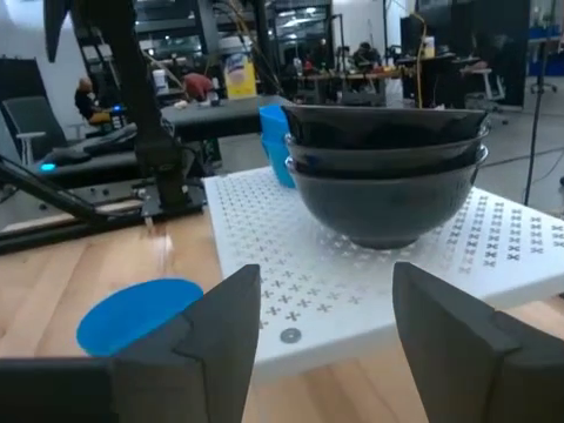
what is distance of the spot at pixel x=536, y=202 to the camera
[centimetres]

249.6 cm

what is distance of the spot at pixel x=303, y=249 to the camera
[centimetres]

25.2 cm

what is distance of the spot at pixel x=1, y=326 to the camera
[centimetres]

46.6 cm

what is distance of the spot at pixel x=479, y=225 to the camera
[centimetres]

24.9 cm

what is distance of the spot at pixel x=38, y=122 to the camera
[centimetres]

385.8 cm

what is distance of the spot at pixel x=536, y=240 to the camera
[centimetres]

22.0 cm

